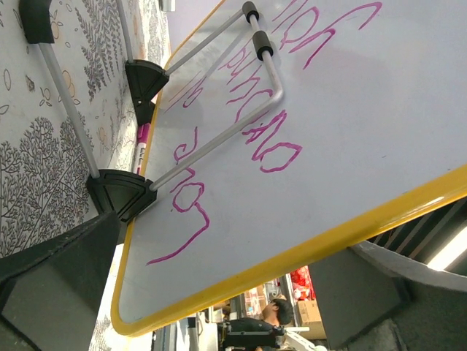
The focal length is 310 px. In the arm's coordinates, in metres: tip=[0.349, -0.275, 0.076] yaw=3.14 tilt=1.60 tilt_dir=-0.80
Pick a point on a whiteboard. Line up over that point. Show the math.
Whiteboard: pixel (386, 137)
Spot straight below the gripper: (206, 218)
Offset right in the image ≈ -0.034 m (measured in the arm's xy plane; from this camera angle, the point appears right of the landing spot)
Offset up in the image ≈ -0.028 m (measured in the arm's xy plane; from this camera angle, the point appears above the landing spot)
Image right, in the arm's axes = (cos(yaw), sin(yaw)) = (cos(3.14), sin(3.14)) = (-1.000, 0.002)
Image up, in the arm's axes = (-sin(yaw), cos(yaw)) = (-0.002, -1.000)
Move = offset right * image right + offset up * image up = -0.034 * (-1.000, 0.002) + (-0.028) * (-0.002, -1.000) = (0.034, 0.028) m
Target = tip + move = (0.349, -0.275) + (0.034, 0.028) = (0.383, -0.247) m
Distance to move = sqrt(0.034^2 + 0.028^2) = 0.044 m
Lined up already (within 0.02 m)? 0.044 >= 0.02, so no
